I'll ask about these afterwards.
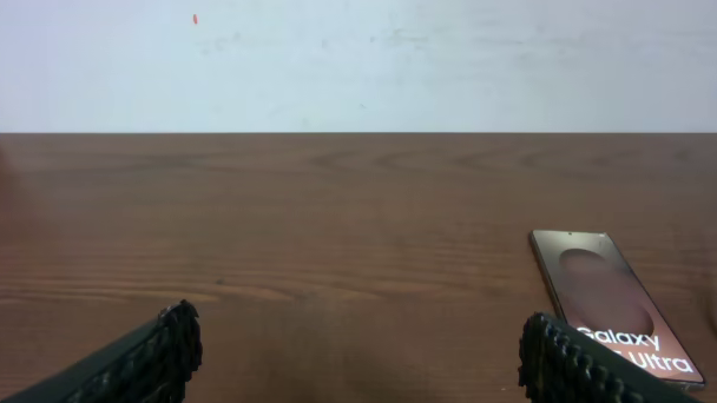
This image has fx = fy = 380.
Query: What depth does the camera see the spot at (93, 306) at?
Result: 12.2 in
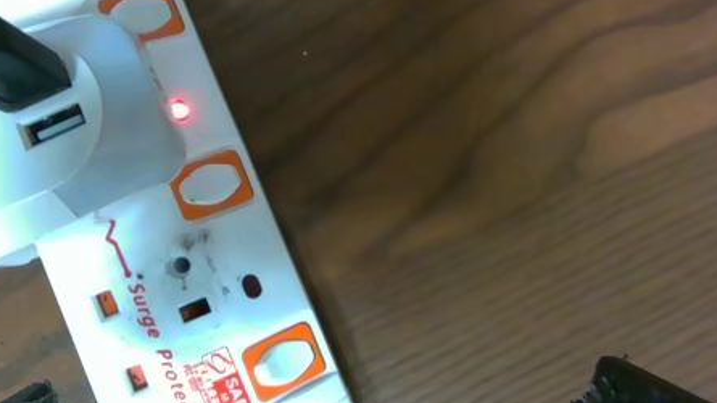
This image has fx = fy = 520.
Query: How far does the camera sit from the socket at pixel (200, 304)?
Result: 5.3 in
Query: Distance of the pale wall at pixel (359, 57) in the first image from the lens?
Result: 21.3 in
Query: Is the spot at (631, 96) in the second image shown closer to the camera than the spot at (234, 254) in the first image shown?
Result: yes
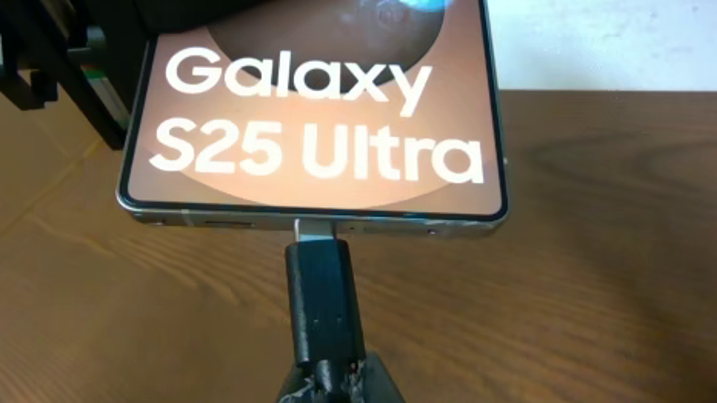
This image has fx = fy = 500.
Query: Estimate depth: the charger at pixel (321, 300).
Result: 3.6 in
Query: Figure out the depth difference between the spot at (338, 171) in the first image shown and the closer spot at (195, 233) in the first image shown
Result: 4.6 in
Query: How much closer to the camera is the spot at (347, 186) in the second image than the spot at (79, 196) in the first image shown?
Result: 11.0 in
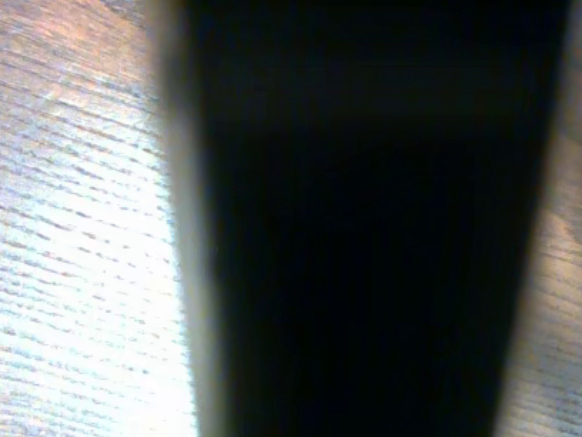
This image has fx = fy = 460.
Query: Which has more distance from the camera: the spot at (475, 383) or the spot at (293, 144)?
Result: the spot at (475, 383)
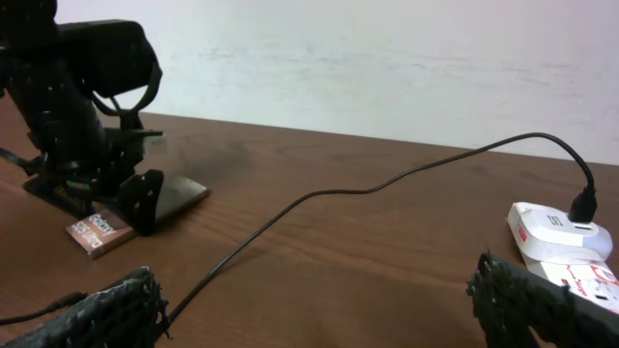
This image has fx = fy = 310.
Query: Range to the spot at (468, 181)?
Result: 18.4 in
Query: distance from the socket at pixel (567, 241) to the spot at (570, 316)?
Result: 11.3 in
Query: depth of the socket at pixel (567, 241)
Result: 11.0 in
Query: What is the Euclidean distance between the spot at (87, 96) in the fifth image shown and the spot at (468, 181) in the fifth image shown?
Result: 19.3 in
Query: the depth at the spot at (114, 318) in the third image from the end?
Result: 20.5 in
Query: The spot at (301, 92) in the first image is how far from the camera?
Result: 22.2 in
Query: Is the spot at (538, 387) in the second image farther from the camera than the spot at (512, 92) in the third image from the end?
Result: no
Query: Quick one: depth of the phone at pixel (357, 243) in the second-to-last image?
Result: 4.8 in
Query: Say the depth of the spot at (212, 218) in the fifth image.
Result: 15.4 in
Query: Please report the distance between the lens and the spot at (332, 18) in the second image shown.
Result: 7.0 in
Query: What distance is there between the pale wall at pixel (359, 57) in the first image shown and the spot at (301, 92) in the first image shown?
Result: 3.9 in
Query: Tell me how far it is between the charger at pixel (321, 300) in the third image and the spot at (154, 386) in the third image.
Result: 16.5 in
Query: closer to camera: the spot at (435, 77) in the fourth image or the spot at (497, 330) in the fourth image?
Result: the spot at (435, 77) in the fourth image
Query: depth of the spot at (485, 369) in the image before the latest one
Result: 5.4 in
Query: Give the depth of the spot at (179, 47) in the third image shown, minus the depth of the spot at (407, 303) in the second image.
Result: -2.4 in
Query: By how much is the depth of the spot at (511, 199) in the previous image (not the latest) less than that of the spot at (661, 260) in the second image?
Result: 2.4 in
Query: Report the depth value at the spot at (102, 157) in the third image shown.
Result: 32.6 in
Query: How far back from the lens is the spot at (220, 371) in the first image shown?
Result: 10.4 in
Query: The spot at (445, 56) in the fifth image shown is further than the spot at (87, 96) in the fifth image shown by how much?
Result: 8.5 in
